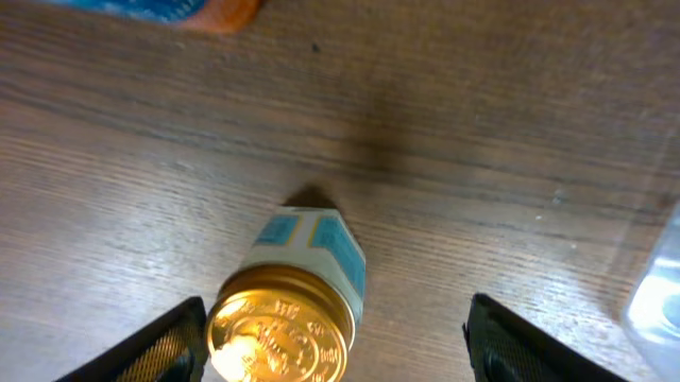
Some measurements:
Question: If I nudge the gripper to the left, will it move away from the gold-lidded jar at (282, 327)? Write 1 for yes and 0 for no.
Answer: 0

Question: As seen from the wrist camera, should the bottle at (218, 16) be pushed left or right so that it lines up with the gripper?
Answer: Right.

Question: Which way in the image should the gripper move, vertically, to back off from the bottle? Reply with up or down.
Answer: Down.

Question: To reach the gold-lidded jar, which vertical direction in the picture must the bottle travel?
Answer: Down.

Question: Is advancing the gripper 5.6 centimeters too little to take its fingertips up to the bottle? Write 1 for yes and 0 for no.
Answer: 0

